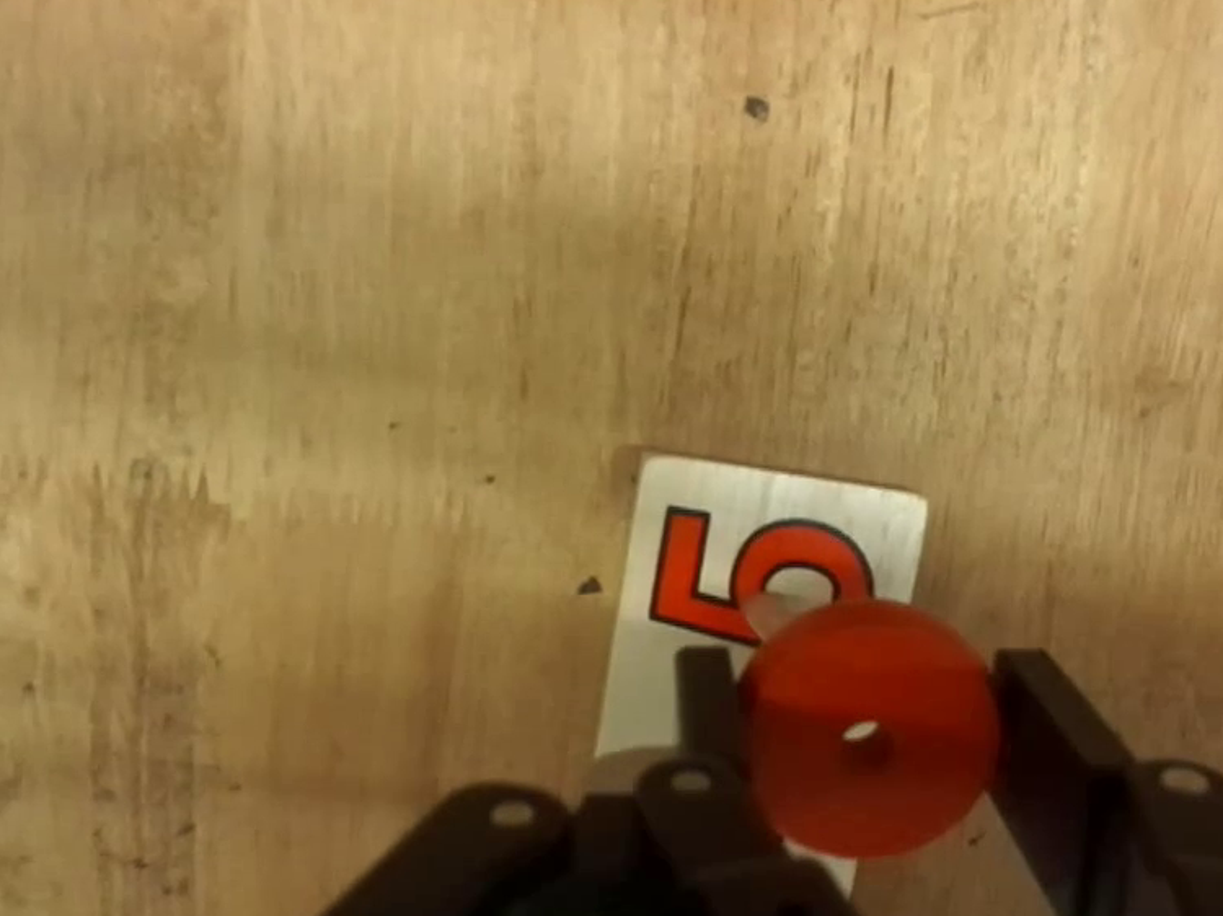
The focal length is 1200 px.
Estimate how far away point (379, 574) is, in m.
0.226
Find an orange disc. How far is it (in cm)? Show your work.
Position in the image: (874, 729)
Edges: (857, 600), (886, 854)
Apparent size = sqrt((886 - 857)^2 + (854 - 600)^2) = 256 px
True size: about 3.5 cm
Distance = focal length * true size / apparent size = 1200 * 3.5 / 256 = 16.4 cm
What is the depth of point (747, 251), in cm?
21.9
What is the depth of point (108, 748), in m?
0.229
